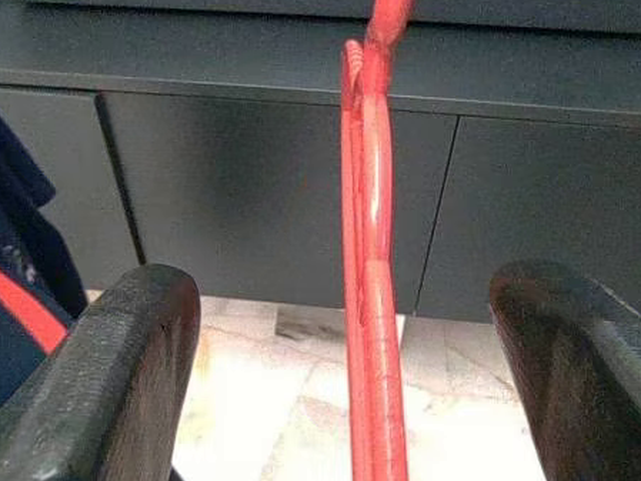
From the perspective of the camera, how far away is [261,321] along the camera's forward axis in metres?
1.05

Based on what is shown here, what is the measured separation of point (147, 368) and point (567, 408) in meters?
0.05

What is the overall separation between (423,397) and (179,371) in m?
0.93

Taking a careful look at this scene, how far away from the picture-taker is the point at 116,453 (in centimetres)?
6.0

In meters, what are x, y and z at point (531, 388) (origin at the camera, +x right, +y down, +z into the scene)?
(0.032, 0.022, 0.087)

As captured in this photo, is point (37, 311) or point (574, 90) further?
point (574, 90)

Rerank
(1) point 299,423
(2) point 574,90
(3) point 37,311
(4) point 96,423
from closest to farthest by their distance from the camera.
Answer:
(4) point 96,423 → (3) point 37,311 → (2) point 574,90 → (1) point 299,423

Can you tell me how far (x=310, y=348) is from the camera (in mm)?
1016

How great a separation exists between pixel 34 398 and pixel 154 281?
1.13 inches

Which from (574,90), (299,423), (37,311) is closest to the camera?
(37,311)

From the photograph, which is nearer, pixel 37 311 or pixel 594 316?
pixel 594 316

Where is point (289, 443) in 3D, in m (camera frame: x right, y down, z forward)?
(-0.048, 0.315, 0.900)

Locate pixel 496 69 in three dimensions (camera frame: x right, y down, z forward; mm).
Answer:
(184, -179, 616)

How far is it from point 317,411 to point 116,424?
91.4cm

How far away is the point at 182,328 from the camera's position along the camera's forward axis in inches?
3.46

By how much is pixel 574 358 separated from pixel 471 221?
2.061ft

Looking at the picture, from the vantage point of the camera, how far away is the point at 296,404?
945 millimetres

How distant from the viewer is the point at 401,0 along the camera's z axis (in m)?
0.13

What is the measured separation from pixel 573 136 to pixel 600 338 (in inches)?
22.91

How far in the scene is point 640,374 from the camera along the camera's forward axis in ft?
0.21

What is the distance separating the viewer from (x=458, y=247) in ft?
2.35

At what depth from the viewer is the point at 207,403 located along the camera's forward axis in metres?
0.94
